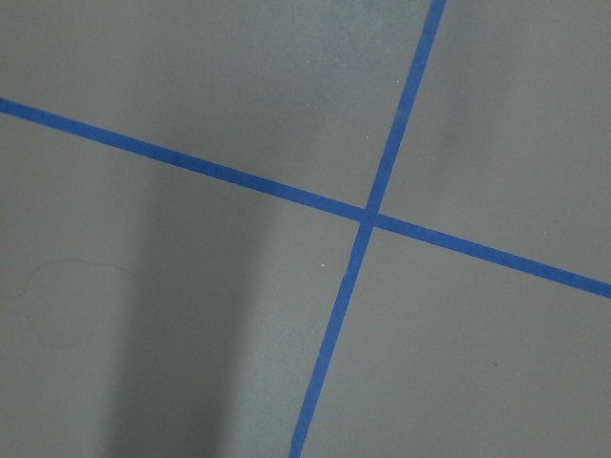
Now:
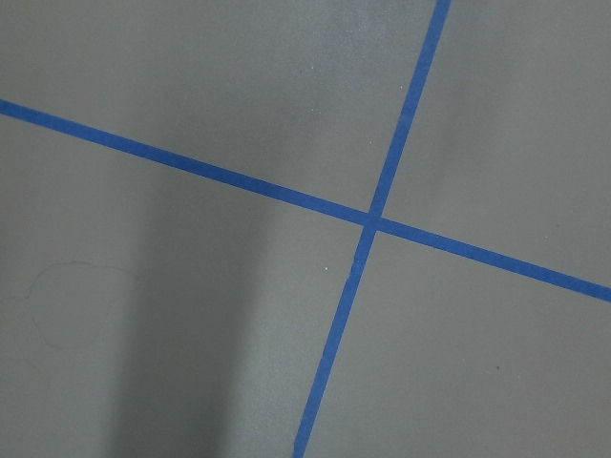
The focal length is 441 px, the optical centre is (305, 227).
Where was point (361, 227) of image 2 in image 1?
[358, 223]
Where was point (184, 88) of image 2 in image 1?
[178, 83]
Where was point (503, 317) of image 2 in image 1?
[501, 313]
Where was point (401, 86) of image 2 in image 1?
[398, 80]
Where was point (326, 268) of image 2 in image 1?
[322, 265]
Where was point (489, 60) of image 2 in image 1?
[487, 54]
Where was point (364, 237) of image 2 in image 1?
[361, 233]
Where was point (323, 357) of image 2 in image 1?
[320, 354]
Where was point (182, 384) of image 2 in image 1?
[178, 382]
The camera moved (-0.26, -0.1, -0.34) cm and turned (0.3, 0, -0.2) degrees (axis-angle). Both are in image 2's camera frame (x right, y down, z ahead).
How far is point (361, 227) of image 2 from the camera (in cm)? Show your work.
In image 1: (358, 223)
Lens distortion: small
Without the rotation = (358, 223) rotated by (-0.3, 0, 0.2) degrees = (358, 225)
Parallax in x = 358 - 361 = -3 px, too small to triangulate
Estimated depth: about 33.5 cm
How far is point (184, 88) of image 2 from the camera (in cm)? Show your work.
In image 1: (178, 83)
Lens distortion: small
Without the rotation = (178, 83) rotated by (-0.3, 0, 0.2) degrees = (179, 85)
Parallax in x = 179 - 184 = -5 px, too small to triangulate
Estimated depth: about 32.7 cm
